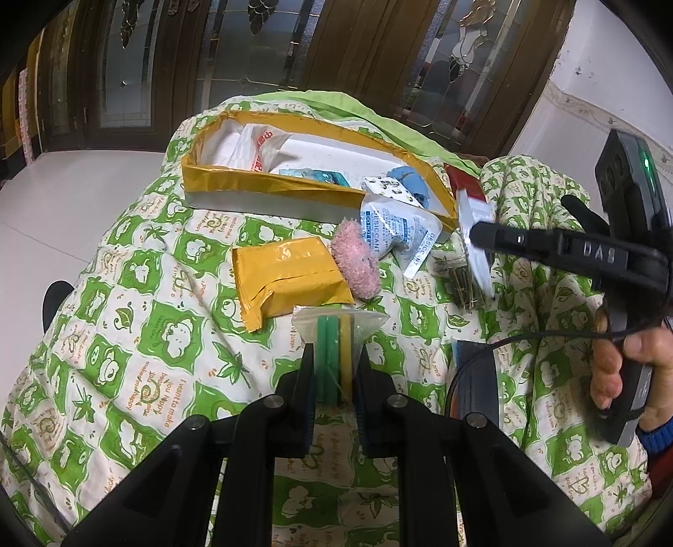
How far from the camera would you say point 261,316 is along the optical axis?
0.509 ft

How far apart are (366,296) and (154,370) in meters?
0.15

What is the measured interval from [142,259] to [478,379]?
0.898ft

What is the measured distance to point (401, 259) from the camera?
246 millimetres

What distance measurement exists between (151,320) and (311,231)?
0.15 m

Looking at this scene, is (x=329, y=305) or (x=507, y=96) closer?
(x=329, y=305)

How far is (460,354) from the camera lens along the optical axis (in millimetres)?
179

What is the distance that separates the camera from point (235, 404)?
12.5cm

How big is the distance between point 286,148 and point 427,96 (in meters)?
0.92

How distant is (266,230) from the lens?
21.6 centimetres

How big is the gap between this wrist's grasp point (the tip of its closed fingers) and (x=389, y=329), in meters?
0.08

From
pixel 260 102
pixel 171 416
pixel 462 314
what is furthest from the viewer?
pixel 260 102

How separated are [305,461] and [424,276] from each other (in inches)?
7.94

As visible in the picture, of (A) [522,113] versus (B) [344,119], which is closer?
(B) [344,119]

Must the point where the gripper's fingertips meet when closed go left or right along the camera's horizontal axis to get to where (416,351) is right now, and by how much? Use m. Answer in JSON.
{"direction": "right", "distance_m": 0.064}

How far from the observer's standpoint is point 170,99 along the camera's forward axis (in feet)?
2.78

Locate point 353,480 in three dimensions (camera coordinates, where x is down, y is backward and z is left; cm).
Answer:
(11.0, -11.4, -1.0)

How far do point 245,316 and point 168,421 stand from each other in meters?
0.08

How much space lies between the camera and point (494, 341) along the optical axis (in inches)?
8.64

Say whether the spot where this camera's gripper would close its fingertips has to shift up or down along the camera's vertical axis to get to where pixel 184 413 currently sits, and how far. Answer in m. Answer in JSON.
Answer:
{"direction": "down", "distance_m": 0.036}

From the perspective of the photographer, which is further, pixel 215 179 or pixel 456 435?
pixel 215 179

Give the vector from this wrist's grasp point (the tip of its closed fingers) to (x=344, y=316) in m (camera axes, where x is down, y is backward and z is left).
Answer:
(-0.020, 0.014, -0.004)

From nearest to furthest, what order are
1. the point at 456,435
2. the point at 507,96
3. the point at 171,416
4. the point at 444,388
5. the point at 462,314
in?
the point at 456,435 < the point at 171,416 < the point at 444,388 < the point at 462,314 < the point at 507,96

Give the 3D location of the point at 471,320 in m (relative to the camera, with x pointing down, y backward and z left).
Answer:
(0.037, -0.229, -0.134)

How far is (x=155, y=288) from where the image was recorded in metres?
0.15

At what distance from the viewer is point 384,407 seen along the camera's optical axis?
76mm

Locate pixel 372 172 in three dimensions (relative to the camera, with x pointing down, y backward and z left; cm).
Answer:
(-16.0, -34.7, -5.3)
